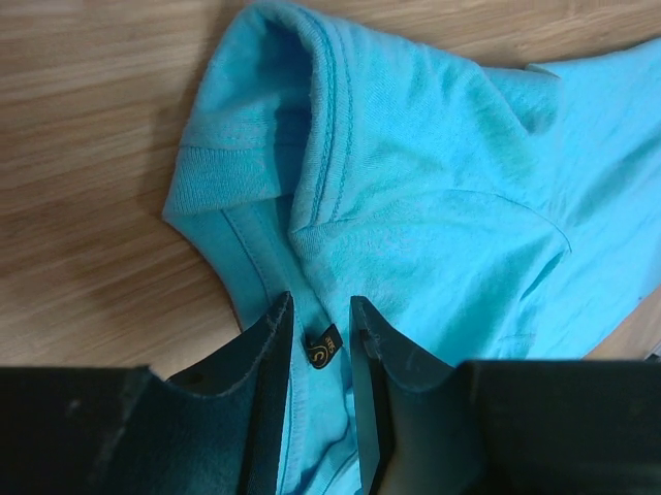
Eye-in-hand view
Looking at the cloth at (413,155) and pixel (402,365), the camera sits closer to pixel (402,365).
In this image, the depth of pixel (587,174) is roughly 9.9 inches.
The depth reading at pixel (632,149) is 10.8 inches.
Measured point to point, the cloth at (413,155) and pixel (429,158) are 0.4 inches apart.
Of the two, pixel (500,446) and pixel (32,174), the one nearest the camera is pixel (500,446).
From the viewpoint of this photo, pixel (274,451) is 3.6 inches away.
